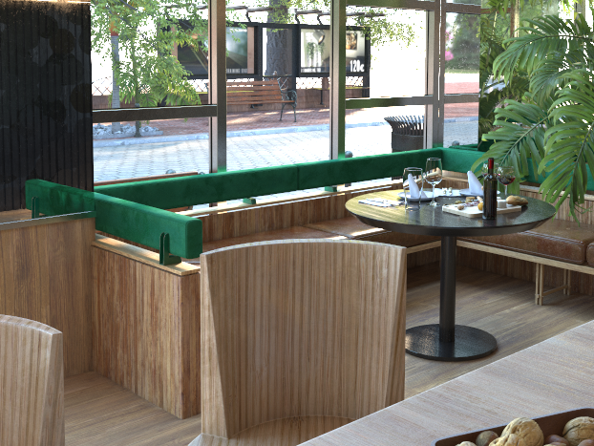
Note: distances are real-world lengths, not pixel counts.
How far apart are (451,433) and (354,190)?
14.8 feet

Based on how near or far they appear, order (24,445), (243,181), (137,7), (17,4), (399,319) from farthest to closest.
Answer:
(243,181) > (137,7) > (17,4) > (399,319) > (24,445)

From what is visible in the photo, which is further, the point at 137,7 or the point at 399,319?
the point at 137,7

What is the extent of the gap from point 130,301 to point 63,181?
0.64 m

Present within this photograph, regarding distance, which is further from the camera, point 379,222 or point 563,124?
point 563,124

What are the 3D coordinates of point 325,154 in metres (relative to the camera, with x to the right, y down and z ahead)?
(0.19, -0.46, 5.69)

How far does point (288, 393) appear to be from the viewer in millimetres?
2018

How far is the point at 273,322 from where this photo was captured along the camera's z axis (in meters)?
1.99

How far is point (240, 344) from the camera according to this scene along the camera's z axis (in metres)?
1.95

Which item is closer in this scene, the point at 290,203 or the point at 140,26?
the point at 140,26

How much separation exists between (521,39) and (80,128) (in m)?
3.17

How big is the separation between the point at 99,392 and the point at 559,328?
248cm

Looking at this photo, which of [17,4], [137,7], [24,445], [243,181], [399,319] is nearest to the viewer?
[24,445]

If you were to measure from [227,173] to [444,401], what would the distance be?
3798mm

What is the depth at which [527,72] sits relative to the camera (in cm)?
573

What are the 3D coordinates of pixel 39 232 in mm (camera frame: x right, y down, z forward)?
(-1163, 34, 4039)

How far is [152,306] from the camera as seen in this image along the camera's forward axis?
12.6 ft

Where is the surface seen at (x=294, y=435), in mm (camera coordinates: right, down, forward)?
(0, 463, 1931)

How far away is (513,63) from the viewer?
5693 mm

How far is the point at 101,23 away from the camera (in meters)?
4.52

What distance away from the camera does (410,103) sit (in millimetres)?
6068

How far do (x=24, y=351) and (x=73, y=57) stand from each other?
2807 millimetres

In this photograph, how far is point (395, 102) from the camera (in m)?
5.97
